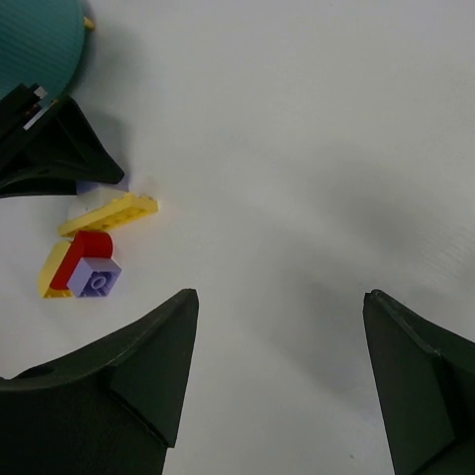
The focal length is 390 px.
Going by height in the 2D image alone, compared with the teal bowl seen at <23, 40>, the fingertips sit lower.
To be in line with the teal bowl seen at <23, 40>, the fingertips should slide 22.6 cm left.
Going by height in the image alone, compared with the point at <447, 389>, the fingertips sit higher.
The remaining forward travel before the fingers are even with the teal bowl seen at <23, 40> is 27.7 cm.
